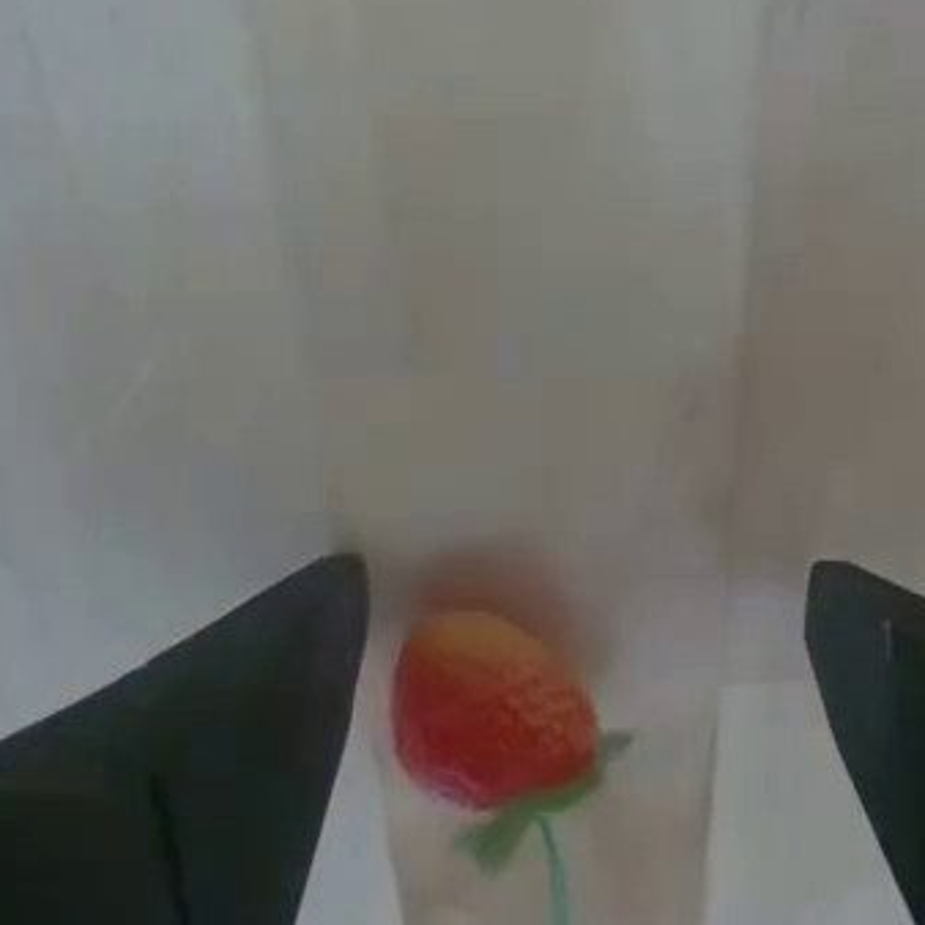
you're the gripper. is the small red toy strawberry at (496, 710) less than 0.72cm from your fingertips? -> No
